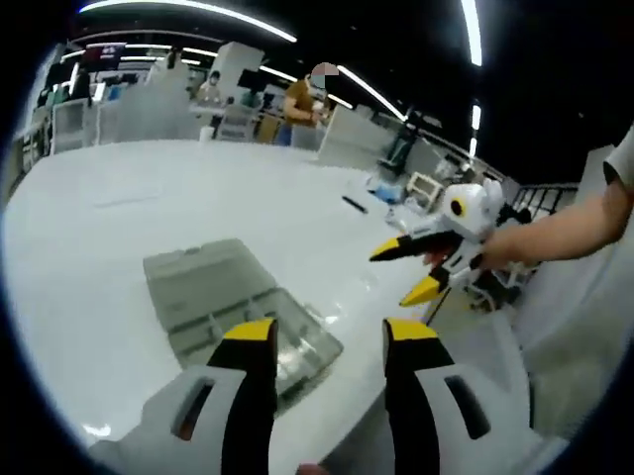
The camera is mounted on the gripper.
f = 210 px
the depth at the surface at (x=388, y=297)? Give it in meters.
It's 0.398 m away.
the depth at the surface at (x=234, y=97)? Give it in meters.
It's 3.123 m away.
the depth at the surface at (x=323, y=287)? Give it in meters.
It's 0.361 m away.
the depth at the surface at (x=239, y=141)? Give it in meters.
It's 2.672 m away.
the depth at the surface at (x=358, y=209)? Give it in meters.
It's 0.761 m away.
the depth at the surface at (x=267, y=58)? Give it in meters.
It's 3.385 m away.
